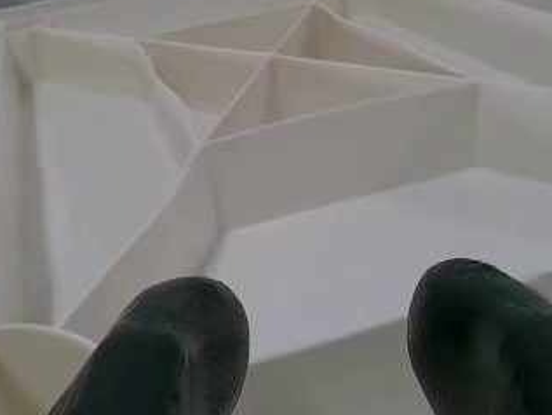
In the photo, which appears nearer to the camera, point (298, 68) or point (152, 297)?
point (152, 297)

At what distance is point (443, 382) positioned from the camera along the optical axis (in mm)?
90

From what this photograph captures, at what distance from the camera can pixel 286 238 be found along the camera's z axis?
222 mm

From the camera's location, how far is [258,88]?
0.29 m

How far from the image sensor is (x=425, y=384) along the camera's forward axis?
0.321ft

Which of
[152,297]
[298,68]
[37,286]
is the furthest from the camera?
[298,68]

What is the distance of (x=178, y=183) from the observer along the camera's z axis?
212 millimetres

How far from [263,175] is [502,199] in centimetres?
8.0

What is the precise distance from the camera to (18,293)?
195 mm

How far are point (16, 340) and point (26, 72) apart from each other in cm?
29.5

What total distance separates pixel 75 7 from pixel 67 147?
195mm

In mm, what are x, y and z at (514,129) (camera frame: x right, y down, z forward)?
(84, -27, 245)

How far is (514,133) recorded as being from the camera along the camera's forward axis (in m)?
0.24

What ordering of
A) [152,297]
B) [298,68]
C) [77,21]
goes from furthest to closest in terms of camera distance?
[77,21], [298,68], [152,297]

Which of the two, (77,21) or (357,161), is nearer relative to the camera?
(357,161)

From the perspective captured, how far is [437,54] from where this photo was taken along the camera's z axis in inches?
14.01

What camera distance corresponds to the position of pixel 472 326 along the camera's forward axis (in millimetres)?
81

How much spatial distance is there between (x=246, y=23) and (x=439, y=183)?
172mm

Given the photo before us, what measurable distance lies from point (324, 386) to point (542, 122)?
15.3cm

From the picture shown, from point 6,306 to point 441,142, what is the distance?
0.512 feet

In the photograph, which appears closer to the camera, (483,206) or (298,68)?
(483,206)

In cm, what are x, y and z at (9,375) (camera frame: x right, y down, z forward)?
(-5.4, 3.4, 13.6)

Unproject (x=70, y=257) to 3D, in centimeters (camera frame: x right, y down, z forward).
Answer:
(-6.6, 1.6, 21.7)
